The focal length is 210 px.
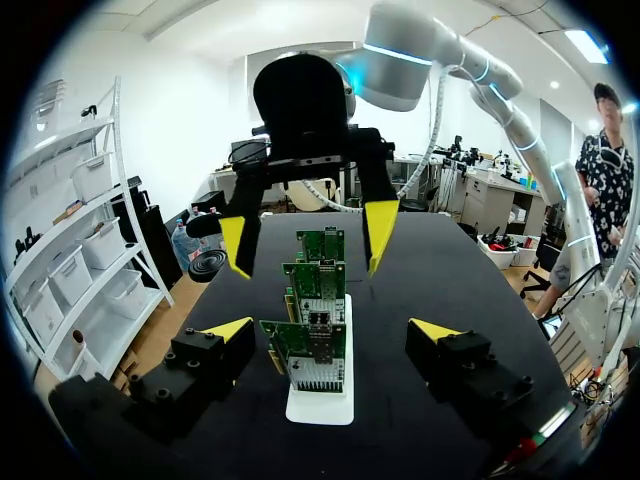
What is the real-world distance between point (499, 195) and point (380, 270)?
1.85 metres

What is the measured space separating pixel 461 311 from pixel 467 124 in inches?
129.89

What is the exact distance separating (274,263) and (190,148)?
8.305 feet

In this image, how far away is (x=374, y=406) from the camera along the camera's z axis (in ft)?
0.64

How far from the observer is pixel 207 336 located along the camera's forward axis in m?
0.07

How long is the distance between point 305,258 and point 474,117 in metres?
3.50

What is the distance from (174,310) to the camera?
1.25 meters

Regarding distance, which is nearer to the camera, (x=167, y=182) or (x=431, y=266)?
(x=431, y=266)

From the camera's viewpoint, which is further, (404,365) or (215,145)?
(215,145)

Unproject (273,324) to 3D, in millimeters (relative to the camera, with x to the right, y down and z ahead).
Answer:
(-42, 59, 145)

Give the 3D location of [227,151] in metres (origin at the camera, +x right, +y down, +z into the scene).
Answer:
(-1.606, -1.463, 2.795)

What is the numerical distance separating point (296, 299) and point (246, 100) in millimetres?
3530

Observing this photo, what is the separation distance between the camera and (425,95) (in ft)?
7.34

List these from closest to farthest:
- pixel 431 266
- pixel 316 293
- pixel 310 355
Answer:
1. pixel 310 355
2. pixel 316 293
3. pixel 431 266

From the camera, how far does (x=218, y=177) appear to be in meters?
2.62

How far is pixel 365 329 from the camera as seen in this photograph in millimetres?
308

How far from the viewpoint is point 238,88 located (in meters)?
2.44

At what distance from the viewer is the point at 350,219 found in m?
0.69

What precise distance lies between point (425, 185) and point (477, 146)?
4.040 ft

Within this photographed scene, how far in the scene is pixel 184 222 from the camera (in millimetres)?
1964

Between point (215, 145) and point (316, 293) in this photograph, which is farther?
point (215, 145)

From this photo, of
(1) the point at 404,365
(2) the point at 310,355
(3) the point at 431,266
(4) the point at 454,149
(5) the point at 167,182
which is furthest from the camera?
(4) the point at 454,149

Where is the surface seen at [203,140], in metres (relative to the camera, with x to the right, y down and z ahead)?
(-1.697, -1.401, 2.204)
